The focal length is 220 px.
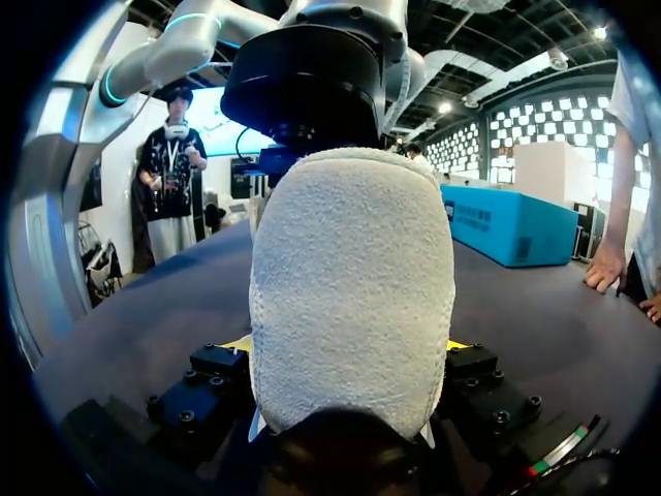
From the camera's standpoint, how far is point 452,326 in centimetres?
17.9

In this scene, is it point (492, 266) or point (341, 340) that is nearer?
point (341, 340)

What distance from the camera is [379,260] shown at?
0.06 meters

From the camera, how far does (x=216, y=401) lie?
4.9cm

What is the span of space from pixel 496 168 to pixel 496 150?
570 millimetres

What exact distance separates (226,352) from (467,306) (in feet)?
0.76

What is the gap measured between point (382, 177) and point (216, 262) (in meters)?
0.33

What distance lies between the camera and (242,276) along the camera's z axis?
0.27 metres

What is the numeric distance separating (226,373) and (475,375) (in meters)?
0.10

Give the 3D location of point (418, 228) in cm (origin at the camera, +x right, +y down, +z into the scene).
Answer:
(2.3, -0.8, 6.3)

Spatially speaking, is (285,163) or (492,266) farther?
(492,266)

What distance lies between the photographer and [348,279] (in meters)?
0.06

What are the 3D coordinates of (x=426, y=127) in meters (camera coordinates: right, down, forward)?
(2.725, -4.248, 6.055)

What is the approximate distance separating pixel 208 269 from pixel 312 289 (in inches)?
11.84

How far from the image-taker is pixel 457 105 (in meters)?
4.69

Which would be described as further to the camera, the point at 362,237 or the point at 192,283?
the point at 192,283

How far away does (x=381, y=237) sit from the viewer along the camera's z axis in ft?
0.20

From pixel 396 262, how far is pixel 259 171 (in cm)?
11.1

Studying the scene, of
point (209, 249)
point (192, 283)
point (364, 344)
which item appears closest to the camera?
point (364, 344)

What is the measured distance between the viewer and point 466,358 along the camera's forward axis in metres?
0.07

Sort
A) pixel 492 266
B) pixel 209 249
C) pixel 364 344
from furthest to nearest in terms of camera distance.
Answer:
pixel 209 249 > pixel 492 266 > pixel 364 344

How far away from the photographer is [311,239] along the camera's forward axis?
6.2cm

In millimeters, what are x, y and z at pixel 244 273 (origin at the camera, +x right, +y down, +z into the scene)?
(-141, 27, 282)
